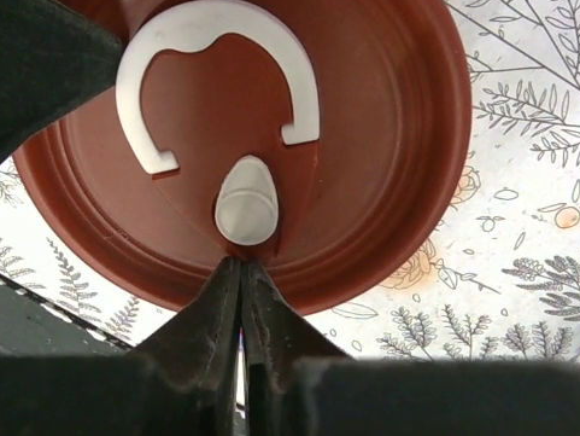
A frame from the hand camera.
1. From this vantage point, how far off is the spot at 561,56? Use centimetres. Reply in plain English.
Depth: 17.5 centimeters.
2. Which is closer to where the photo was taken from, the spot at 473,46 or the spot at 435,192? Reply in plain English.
The spot at 435,192, by the look of it.
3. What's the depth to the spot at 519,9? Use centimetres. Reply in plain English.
Estimated at 16.8 centimeters.
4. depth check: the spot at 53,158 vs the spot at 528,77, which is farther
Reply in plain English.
the spot at 528,77
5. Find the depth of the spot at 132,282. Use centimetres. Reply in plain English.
Looks like 14.3 centimeters.
